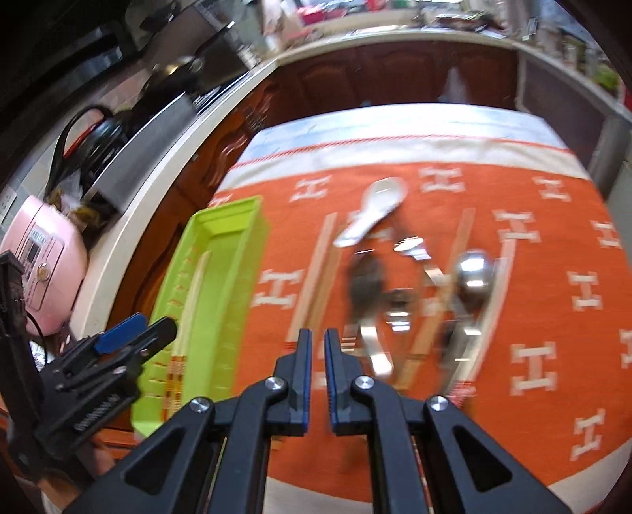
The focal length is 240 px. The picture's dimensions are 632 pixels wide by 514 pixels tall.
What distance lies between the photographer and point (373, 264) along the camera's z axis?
0.652 feet

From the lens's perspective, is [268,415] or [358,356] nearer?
[268,415]

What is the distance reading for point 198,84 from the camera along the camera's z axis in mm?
589

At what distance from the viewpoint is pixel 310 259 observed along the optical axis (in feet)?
0.85

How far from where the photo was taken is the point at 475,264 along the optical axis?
0.19 meters

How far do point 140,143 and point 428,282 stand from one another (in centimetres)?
55.3

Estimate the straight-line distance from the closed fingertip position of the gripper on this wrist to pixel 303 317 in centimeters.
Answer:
10.2

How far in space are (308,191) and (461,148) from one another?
0.24m

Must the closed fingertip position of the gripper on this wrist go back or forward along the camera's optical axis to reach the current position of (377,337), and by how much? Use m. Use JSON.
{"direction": "forward", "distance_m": 0.067}

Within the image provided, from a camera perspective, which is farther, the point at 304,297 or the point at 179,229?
the point at 179,229

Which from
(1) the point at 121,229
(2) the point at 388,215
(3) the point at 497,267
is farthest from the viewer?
(1) the point at 121,229

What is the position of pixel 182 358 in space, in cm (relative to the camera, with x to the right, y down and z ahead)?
(-16.3, 10.4, 24.7)

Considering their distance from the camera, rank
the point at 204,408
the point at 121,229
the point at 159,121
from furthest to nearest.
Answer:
the point at 159,121 > the point at 121,229 > the point at 204,408

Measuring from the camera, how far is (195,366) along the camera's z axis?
0.24 meters

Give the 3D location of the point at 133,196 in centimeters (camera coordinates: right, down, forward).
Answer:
(-35.2, -14.5, 34.9)

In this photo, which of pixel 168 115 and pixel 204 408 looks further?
pixel 168 115

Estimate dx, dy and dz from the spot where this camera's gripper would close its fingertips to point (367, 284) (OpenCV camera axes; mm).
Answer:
(42, -26, 72)

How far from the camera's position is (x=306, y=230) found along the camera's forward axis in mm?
283

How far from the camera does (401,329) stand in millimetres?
193

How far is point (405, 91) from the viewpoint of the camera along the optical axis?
79.2 centimetres

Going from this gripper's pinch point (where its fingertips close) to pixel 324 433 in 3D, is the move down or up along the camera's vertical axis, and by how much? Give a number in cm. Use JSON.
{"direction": "down", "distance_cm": 9.8}

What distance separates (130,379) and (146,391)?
0.18 metres

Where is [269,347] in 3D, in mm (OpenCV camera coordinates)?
(-47, 74, 226)

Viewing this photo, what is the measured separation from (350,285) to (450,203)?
0.510 feet

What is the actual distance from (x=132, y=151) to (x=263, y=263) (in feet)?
1.25

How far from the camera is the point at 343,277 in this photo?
23.7cm

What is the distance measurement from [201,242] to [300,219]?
148 millimetres
